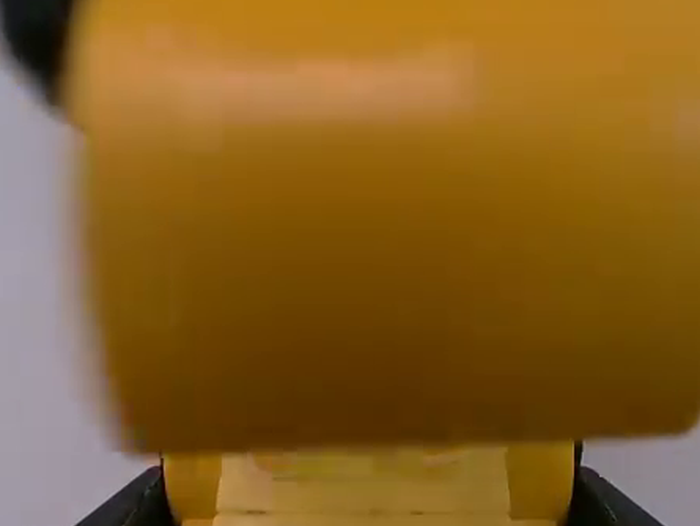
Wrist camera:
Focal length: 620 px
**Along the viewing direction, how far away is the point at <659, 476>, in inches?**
4.1 inches

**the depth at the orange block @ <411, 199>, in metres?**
0.029 metres

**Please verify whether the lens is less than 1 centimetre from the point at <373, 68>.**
no

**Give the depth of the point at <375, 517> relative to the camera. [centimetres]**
6.5 centimetres

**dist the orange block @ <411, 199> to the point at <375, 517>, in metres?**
0.047 metres

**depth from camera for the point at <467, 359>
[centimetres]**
3.3 centimetres

